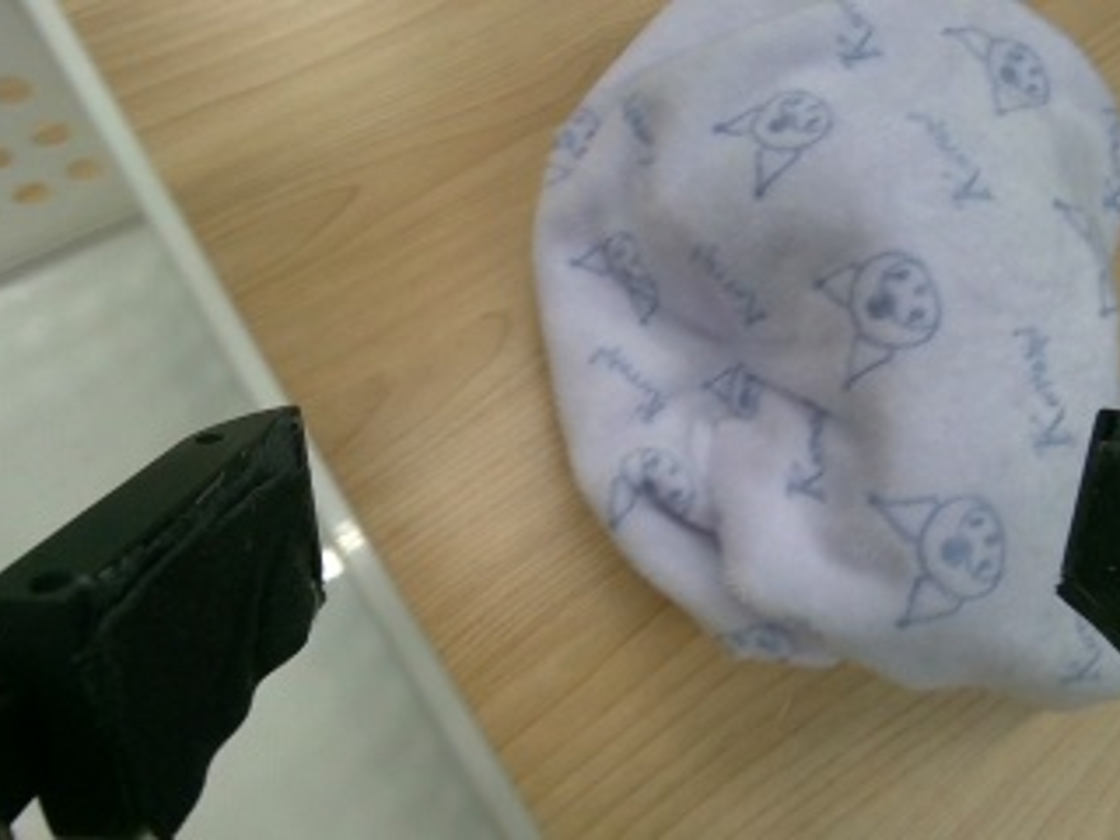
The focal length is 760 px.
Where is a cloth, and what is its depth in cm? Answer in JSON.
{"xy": [841, 169], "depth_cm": 16.4}
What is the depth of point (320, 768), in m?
0.20
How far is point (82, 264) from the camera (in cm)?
22.4
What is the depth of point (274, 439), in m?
0.08
